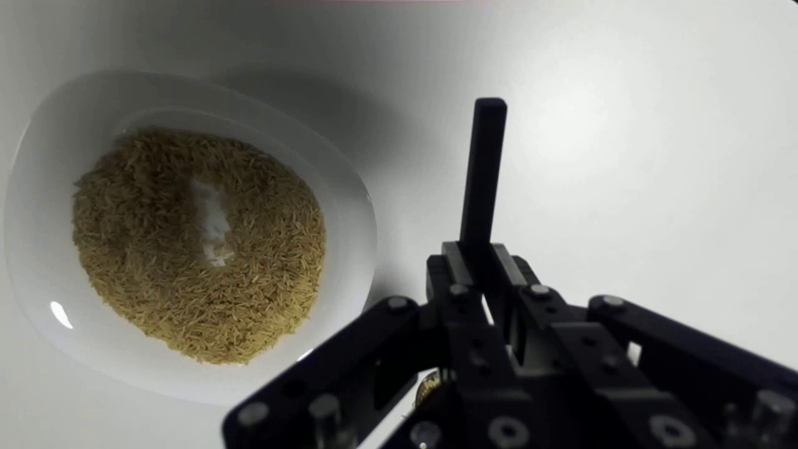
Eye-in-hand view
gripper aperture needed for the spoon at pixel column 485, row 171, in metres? about 0.011 metres
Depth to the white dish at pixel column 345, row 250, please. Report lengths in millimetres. about 301 millimetres
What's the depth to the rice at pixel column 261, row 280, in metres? about 0.309 metres
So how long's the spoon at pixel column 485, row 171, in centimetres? about 5.4 centimetres
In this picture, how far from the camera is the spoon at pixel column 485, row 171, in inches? about 6.2 inches
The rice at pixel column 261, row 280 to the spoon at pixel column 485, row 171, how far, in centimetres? about 20.4 centimetres
